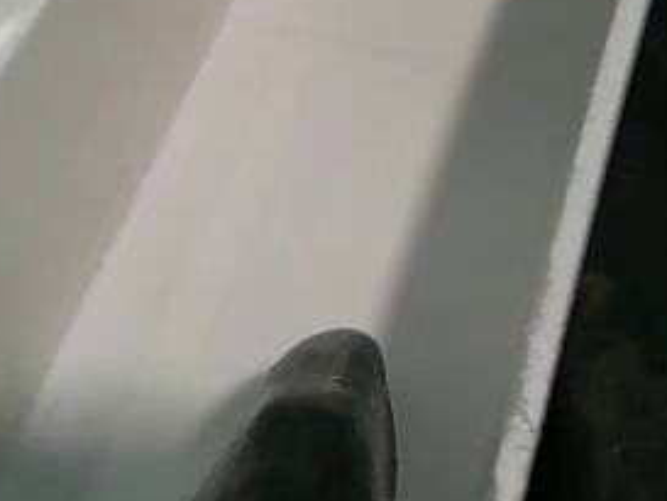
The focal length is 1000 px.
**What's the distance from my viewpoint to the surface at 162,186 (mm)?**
around 152 mm

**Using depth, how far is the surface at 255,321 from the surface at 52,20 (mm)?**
around 49 mm

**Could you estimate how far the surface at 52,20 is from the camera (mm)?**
around 135 mm

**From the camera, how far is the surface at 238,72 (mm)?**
around 162 mm

